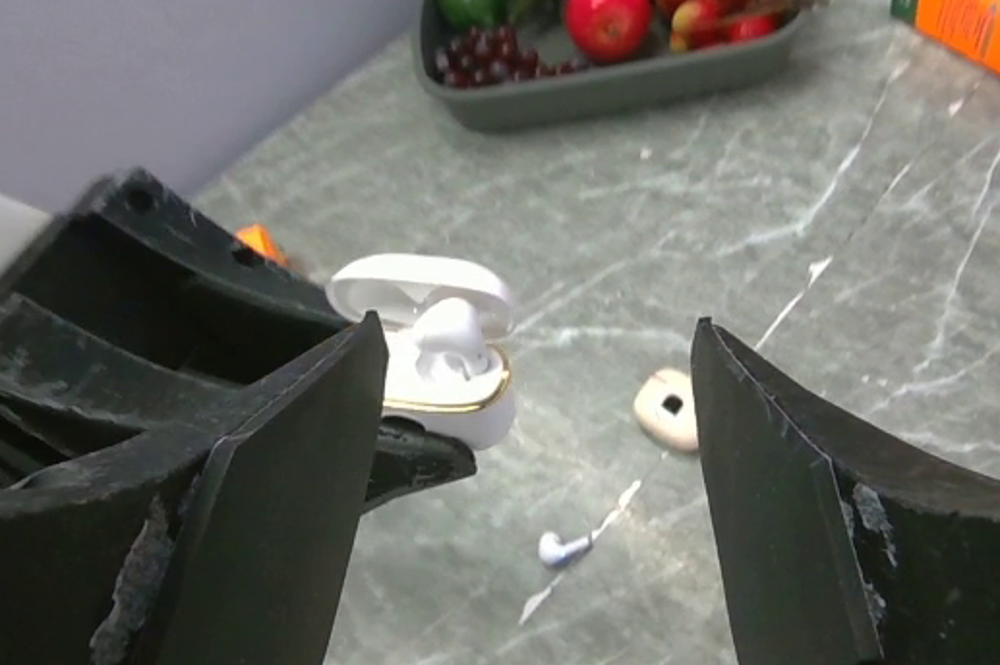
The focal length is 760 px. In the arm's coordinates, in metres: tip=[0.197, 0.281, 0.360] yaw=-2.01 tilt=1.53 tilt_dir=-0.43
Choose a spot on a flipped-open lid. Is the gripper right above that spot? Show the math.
Flipped-open lid: pixel (395, 285)
Going straight down, the gripper lands at: (685, 655)
Offset right in the image ≈ -0.046 m
Offset up in the image ≈ 0.039 m
Image right, in the arm's axes = (cos(yaw), sin(yaw)) = (cos(-2.01), sin(-2.01)) = (-0.425, -0.905)
Image up, in the arm's axes = (-sin(yaw), cos(yaw)) = (0.905, -0.425)
Move = offset right × image right + offset up × image up = -0.046 × (-0.425, -0.905) + 0.039 × (0.905, -0.425) = (0.055, 0.025) m
New position = tip + move = (0.197, 0.281) + (0.055, 0.025) = (0.252, 0.306) m
Length of the move = √(0.055² + 0.025²) = 0.060 m
Lined up (within 0.02 m)? 0.060 ≥ 0.02, so no
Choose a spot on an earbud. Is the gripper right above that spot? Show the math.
Earbud: pixel (445, 333)
Going straight down, the gripper lands at: (685, 655)
Offset right in the image ≈ -0.031 m
Offset up in the image ≈ 0.024 m
Image right, in the arm's axes = (cos(yaw), sin(yaw)) = (cos(-2.01), sin(-2.01)) = (-0.425, -0.905)
Image up, in the arm's axes = (-sin(yaw), cos(yaw)) = (0.905, -0.425)
Move = offset right × image right + offset up × image up = -0.031 × (-0.425, -0.905) + 0.024 × (0.905, -0.425) = (0.035, 0.018) m
New position = tip + move = (0.197, 0.281) + (0.035, 0.018) = (0.232, 0.299) m
Length of the move = √(0.035² + 0.018²) = 0.039 m
Lined up (within 0.02 m)? 0.039 ≥ 0.02, so no
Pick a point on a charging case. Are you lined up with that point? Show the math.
Charging case: pixel (472, 410)
Going straight down, the gripper lands at: (685, 655)
Offset right in the image ≈ -0.028 m
Offset up in the image ≈ 0.010 m
Image right, in the arm's axes = (cos(yaw), sin(yaw)) = (cos(-2.01), sin(-2.01)) = (-0.425, -0.905)
Image up, in the arm's axes = (-sin(yaw), cos(yaw)) = (0.905, -0.425)
Move = offset right × image right + offset up × image up = -0.028 × (-0.425, -0.905) + 0.010 × (0.905, -0.425) = (0.021, 0.021) m
New position = tip + move = (0.197, 0.281) + (0.021, 0.021) = (0.218, 0.302) m
Length of the move = √(0.021² + 0.021²) = 0.030 m
Lined up (within 0.02 m)? 0.030 ≥ 0.02, so no
